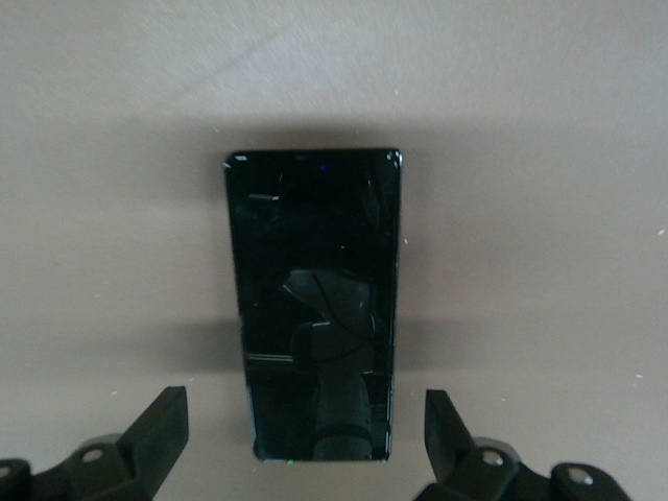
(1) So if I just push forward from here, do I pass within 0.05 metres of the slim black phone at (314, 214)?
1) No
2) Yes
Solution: 1) No
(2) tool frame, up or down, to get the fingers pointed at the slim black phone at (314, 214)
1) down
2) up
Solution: 2) up
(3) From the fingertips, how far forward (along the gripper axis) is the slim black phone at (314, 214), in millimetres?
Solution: 7 millimetres
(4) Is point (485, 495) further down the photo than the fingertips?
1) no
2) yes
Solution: 2) yes
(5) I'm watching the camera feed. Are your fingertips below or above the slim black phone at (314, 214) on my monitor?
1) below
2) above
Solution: 1) below
